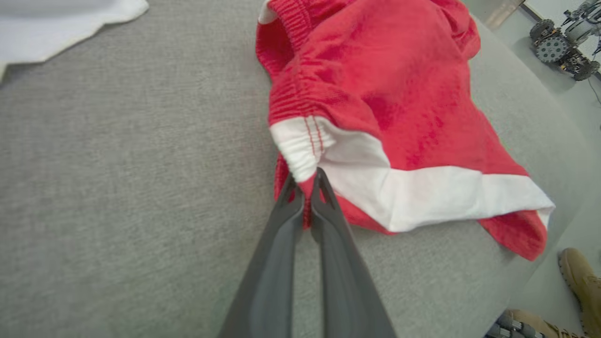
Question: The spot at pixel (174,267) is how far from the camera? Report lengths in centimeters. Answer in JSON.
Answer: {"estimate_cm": 10.2}

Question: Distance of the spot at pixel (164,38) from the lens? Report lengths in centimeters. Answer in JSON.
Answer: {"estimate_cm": 15.5}

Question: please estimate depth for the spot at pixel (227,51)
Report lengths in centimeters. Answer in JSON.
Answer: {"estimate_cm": 16.7}

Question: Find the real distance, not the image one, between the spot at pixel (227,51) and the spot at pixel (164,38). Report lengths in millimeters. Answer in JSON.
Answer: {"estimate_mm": 42}

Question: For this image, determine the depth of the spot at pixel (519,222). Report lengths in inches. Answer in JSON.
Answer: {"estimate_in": 7.2}

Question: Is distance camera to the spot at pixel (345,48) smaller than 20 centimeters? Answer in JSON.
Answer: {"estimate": true}

